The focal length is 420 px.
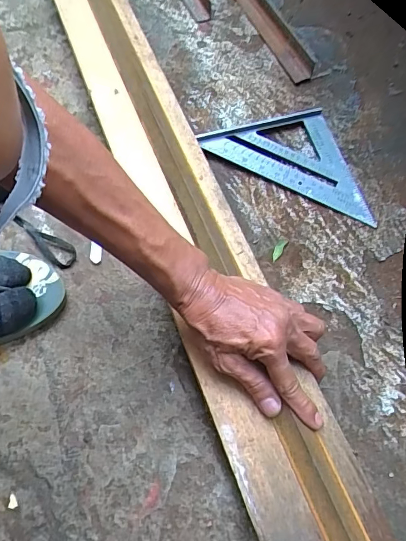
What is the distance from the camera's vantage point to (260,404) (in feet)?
1.199

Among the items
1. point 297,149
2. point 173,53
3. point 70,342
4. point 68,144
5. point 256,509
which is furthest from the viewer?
point 173,53

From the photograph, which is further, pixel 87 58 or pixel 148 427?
pixel 87 58

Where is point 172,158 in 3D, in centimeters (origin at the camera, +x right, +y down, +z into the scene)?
(-3.5, -12.9, 47.7)

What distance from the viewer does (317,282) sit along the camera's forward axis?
471 millimetres

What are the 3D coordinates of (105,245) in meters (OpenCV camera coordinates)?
(-0.077, -0.020, 0.328)

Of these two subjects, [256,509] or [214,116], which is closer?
[256,509]

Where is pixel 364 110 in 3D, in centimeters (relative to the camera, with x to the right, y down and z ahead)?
(22.5, -22.3, 58.0)

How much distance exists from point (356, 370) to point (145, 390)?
0.219 meters

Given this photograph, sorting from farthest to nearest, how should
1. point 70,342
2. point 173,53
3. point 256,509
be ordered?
point 173,53
point 70,342
point 256,509

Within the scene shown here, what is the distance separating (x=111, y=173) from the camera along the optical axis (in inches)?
11.87

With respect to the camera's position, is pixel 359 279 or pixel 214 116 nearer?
pixel 359 279

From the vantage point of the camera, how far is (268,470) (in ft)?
1.171

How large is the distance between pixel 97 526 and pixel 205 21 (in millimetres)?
692

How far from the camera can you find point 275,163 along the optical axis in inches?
20.87

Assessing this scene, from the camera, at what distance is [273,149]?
54.4cm

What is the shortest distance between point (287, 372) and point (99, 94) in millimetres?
429

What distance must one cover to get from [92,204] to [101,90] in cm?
31.8

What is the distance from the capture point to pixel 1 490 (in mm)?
386

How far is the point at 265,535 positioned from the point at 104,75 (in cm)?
54.6

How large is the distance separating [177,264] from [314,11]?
22.87 inches

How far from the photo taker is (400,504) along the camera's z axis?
0.378 meters

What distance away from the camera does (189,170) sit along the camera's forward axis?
0.482 metres
